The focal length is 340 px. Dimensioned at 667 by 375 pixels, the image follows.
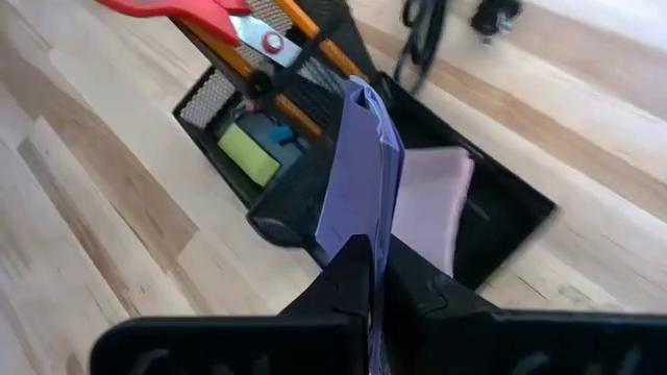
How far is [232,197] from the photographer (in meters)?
0.243

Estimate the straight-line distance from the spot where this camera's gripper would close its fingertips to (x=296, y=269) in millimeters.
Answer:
121

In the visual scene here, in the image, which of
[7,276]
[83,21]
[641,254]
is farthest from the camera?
[83,21]

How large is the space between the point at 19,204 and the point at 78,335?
14.8 cm

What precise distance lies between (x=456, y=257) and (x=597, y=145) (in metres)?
0.095

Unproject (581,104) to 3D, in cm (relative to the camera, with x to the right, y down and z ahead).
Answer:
(13.2, -4.6, 18.4)

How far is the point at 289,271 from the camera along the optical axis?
22.0cm

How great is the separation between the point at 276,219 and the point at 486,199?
117 millimetres

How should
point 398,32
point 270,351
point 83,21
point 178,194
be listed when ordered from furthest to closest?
1. point 83,21
2. point 178,194
3. point 398,32
4. point 270,351

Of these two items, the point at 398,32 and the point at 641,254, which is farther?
the point at 398,32

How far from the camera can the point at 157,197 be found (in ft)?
0.872

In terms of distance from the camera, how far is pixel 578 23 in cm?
19.2

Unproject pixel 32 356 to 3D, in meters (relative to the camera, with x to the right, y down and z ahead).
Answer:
(-0.253, 0.139, 0.276)

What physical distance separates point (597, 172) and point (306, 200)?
158 mm

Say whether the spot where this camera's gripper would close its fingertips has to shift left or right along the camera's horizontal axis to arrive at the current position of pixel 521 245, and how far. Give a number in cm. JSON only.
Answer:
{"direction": "right", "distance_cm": 8.6}

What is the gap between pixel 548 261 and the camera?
0.575 ft

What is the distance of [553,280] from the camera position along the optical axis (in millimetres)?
173

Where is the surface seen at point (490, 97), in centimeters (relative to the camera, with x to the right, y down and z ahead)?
(8.9, -5.4, 20.0)

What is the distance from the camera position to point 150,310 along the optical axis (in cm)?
24.8

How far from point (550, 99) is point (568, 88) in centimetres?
1.1

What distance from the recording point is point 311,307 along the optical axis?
61 millimetres

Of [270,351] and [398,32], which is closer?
[270,351]

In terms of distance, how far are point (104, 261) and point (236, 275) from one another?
0.411ft

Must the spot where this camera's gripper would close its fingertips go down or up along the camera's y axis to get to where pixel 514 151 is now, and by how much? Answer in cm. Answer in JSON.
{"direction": "up", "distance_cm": 3.9}

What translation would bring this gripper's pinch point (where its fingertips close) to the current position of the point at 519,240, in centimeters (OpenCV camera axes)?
(8.6, 0.9, 7.1)

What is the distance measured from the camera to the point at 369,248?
0.300 ft

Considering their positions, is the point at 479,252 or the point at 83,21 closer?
the point at 479,252
